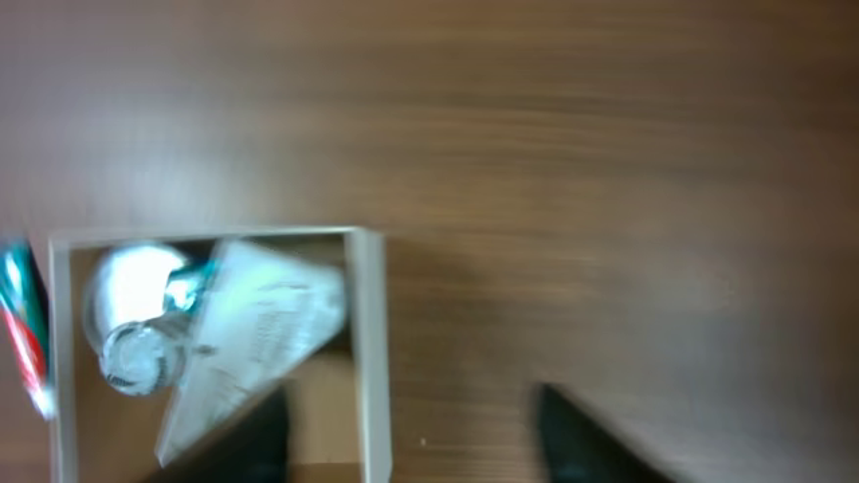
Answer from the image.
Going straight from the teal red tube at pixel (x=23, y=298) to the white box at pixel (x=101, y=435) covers 15.2 centimeters.
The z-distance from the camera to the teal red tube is 35.0 centimeters.
